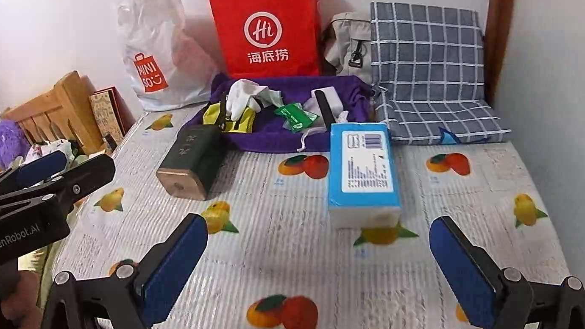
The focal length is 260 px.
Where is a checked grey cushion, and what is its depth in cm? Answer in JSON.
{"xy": [430, 65], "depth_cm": 50.3}
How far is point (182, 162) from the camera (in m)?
0.366
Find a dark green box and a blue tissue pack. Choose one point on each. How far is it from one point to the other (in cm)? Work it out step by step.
Dark green box: pixel (191, 161), depth ~ 36.7 cm
Blue tissue pack: pixel (363, 171), depth ~ 33.7 cm
Difference across the image ~ 25.4 cm
Depth difference = 36.7 - 33.7 = 3.0 cm
Total distance = sqrt(difference across the image**2 + depth difference**2) = sqrt(25.4**2 + 3.0**2) = 25.6 cm
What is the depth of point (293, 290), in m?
0.276
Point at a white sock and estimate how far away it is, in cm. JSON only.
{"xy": [244, 97], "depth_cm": 47.6}
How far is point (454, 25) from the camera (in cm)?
47.6
